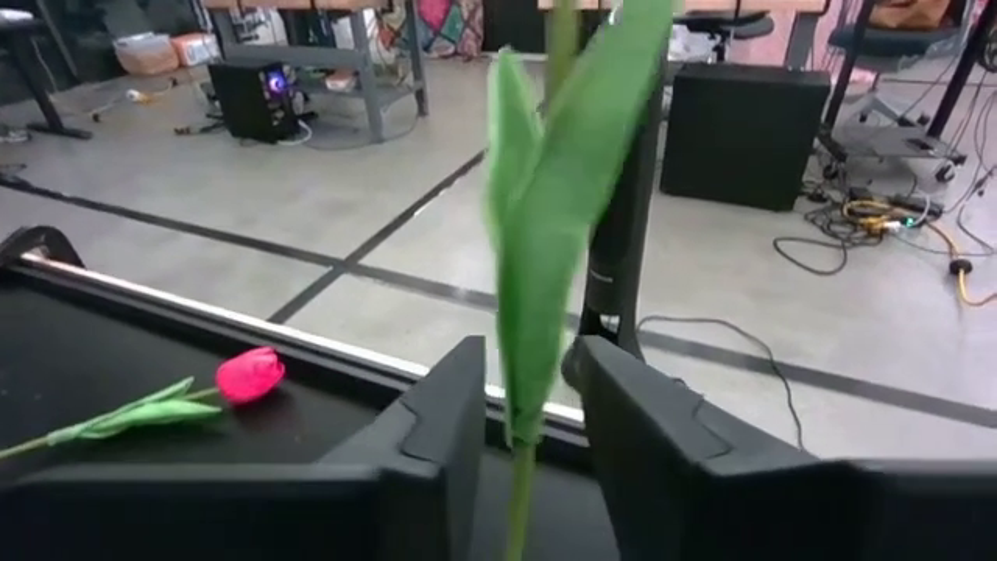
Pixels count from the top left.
From the end effector fingertips to the long leaf near column 546, row 234 it is 34 millimetres.
